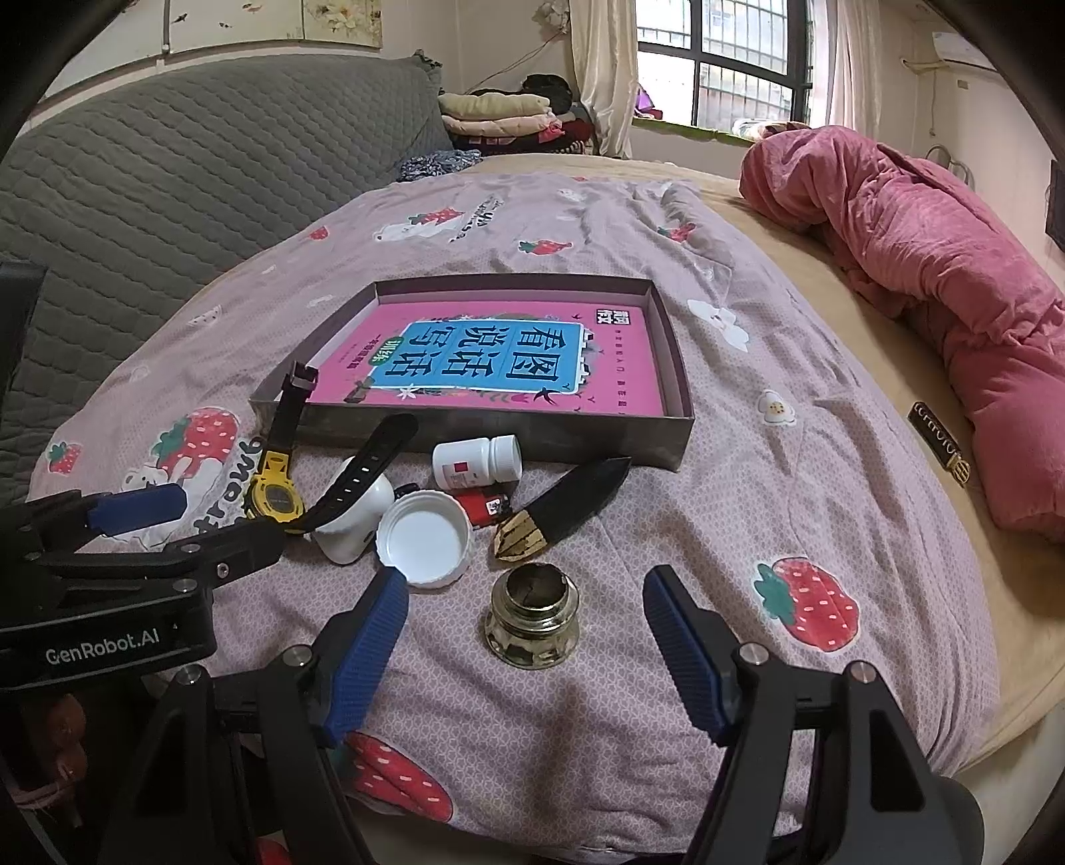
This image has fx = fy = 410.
Does the yellow watch sit sideways between the red lighter and the image's right edge?
no
Which side of the yellow watch, right or left from the camera's view, is nearer to the red lighter for a hand to reach in?
right
